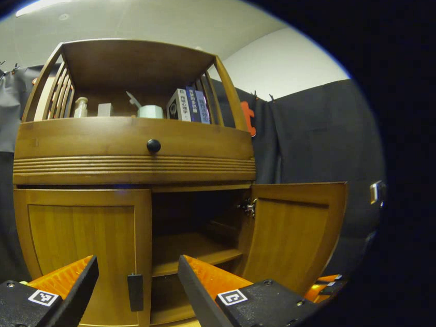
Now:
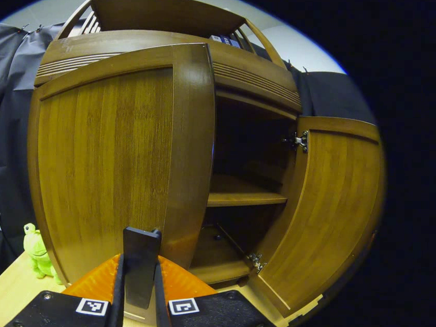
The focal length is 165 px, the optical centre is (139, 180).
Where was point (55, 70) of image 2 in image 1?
[29, 171]
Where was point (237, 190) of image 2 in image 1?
[196, 254]
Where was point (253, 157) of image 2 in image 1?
[213, 217]
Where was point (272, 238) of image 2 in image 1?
hidden
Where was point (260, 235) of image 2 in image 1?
hidden
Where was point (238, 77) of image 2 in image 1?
[191, 169]
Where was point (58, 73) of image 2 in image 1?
[33, 176]
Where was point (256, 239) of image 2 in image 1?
hidden
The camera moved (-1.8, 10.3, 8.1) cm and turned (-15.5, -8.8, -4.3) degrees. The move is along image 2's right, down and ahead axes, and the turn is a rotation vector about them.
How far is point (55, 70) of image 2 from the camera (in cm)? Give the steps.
Same point in image 1: (29, 171)
Lens distortion: too large to triangulate
Estimated depth ≈ 18.8 cm
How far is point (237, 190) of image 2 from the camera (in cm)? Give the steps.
Same point in image 1: (196, 254)
Lens distortion: too large to triangulate
Estimated depth ≈ 32.3 cm
